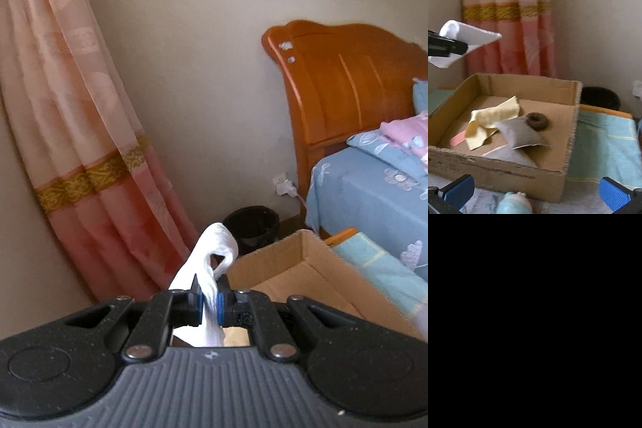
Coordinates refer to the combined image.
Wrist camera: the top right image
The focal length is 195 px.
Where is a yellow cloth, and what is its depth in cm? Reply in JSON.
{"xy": [491, 115], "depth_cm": 36.6}
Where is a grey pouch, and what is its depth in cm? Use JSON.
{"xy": [521, 134], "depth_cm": 31.4}
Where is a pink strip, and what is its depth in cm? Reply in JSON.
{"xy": [457, 139], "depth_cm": 35.2}
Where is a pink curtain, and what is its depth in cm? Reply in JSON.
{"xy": [510, 18], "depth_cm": 61.5}
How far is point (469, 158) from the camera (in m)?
0.241
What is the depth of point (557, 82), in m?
0.414
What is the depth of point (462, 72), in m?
0.744
